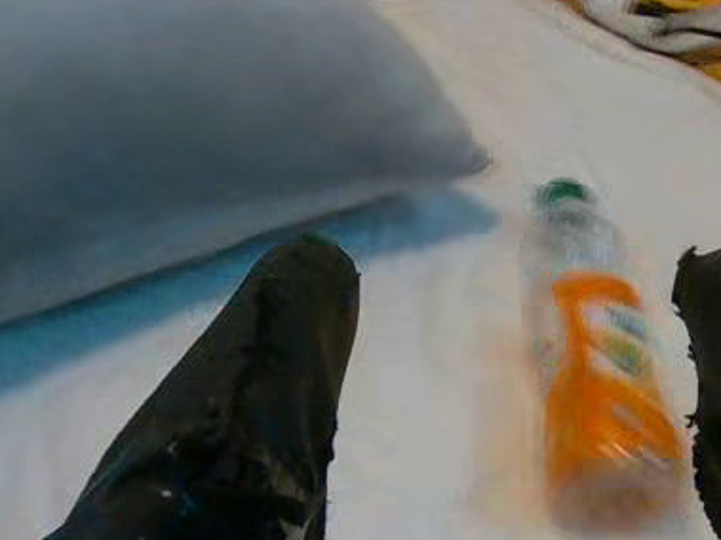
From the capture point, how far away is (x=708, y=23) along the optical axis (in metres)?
0.56

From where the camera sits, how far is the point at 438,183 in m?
0.41

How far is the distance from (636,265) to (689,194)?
0.263ft

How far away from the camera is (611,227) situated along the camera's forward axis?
38.9cm

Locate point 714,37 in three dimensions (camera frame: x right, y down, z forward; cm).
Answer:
(26.7, -17.5, 54.9)

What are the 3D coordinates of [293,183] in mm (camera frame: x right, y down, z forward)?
(-31, -41, 371)

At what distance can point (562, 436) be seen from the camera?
295mm

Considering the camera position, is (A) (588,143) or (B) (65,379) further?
(A) (588,143)

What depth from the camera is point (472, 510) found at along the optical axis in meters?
0.32

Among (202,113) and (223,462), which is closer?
(223,462)

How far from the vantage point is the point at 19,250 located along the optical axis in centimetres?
33.0

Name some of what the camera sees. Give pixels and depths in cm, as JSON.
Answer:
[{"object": "orange bottle", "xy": [594, 367], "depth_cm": 30.3}]

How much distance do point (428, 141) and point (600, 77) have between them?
24.7cm

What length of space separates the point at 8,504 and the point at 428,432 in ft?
0.56

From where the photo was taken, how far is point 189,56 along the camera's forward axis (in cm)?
33.9

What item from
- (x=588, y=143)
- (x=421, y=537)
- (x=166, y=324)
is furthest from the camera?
(x=588, y=143)

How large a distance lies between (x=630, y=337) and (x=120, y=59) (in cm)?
24.1

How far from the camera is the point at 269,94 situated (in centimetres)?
35.2
